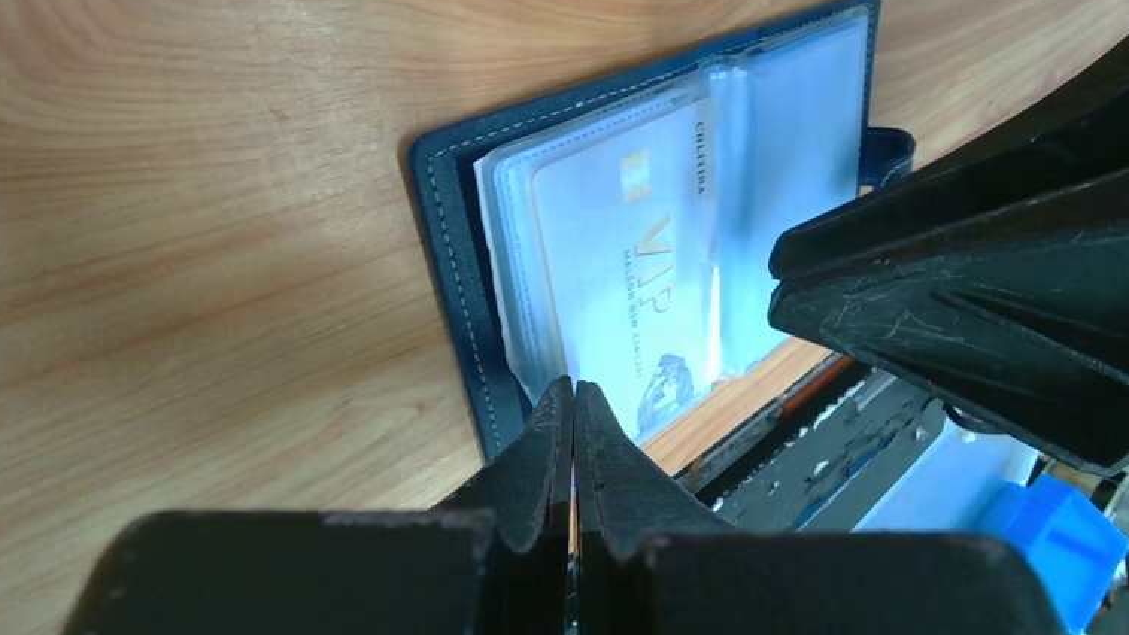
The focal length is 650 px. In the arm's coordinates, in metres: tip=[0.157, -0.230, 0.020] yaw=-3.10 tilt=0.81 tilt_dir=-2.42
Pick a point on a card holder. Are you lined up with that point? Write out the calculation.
Card holder: pixel (728, 125)
Going straight down, the gripper lands at: (534, 369)
Gap right in the image: about 0.050 m
Gap up in the image: about 0.056 m
Image right, in the arm's axes = (cos(yaw), sin(yaw)) = (cos(-3.10), sin(-3.10)) = (-0.999, -0.042)
Image up, in the arm's axes = (-sin(yaw), cos(yaw)) = (0.042, -0.999)
Move = gap right * image right + gap up * image up = 0.050 * (-0.999, -0.042) + 0.056 * (0.042, -0.999) = (-0.048, -0.058) m
Goal = tip + move = (0.157, -0.230) + (-0.048, -0.058) = (0.109, -0.288) m
Distance to move = sqrt((-0.048)^2 + (-0.058)^2) = 0.075 m
Lined up (within 0.02 m)? 0.075 >= 0.02, so no
